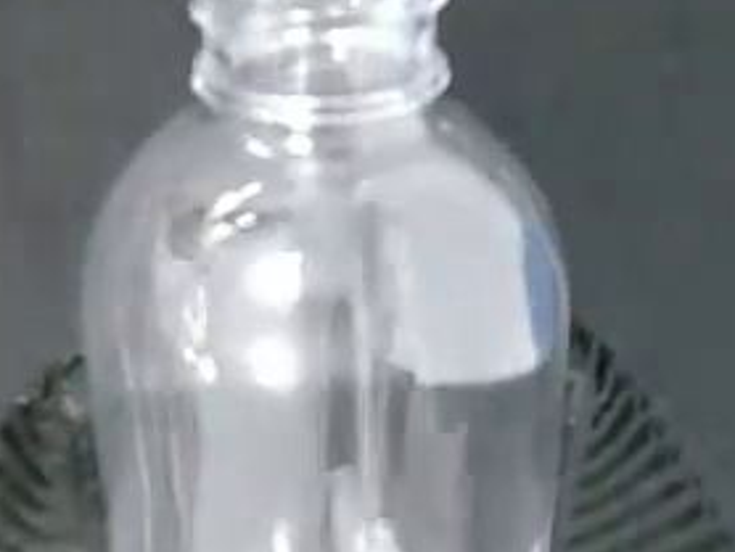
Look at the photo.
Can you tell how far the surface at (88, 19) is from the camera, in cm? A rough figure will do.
20 centimeters
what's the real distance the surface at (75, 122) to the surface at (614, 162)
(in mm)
97 millimeters
